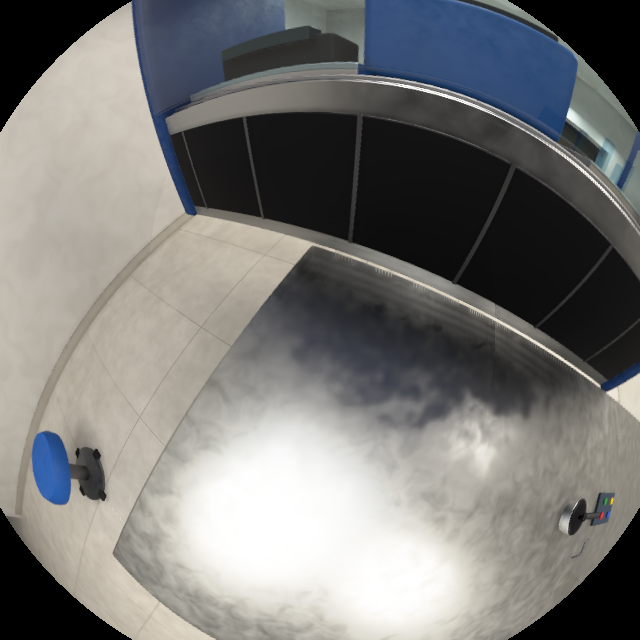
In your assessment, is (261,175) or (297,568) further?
(261,175)

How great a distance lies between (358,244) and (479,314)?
0.401 meters

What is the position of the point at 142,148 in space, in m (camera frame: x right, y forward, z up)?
(-1.728, 1.210, 1.670)

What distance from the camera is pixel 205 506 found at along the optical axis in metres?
0.294

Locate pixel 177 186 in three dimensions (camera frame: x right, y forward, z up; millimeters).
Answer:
(-597, 685, 559)

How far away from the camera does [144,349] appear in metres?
1.325

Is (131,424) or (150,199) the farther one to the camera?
(150,199)

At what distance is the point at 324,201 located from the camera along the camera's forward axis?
51.0 centimetres

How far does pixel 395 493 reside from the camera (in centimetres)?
31.6

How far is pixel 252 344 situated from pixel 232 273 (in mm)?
1389

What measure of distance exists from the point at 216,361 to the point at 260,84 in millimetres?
1387

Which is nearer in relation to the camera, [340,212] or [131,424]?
[340,212]

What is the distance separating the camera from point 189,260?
1813mm

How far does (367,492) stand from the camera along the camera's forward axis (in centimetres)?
32.2

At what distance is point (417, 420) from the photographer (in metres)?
0.393

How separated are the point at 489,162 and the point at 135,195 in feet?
8.672

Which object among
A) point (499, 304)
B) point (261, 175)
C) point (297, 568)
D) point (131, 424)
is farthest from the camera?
point (131, 424)

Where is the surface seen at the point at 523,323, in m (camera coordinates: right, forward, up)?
(0.591, 0.459, -0.010)

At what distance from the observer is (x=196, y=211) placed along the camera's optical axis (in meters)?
0.806

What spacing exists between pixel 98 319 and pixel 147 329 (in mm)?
890

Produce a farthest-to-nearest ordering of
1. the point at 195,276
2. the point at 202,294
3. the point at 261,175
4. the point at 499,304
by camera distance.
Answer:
the point at 195,276 → the point at 202,294 → the point at 261,175 → the point at 499,304

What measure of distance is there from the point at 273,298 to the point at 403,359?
0.348 metres

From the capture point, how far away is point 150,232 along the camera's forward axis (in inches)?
71.91
